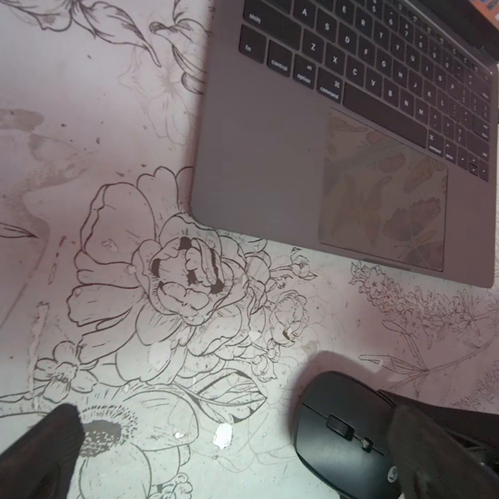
Output the position of the laptop minus the position of the fingertips, along camera axes x right, y down, z forward, in centimetres.
(7.3, -10.6, 12.1)
Give the coordinates of the mouse relative to where the fingertips meet when the gripper is closed, in centimetres, camera axes x right, y down, z forward.
(6.2, 4.5, 9.3)
Report the 3D vector pointing from the gripper's fingertips to the trackpad. Axes: x right, y down, z forward. Units: centimetres.
(10.7, -9.2, 13.9)
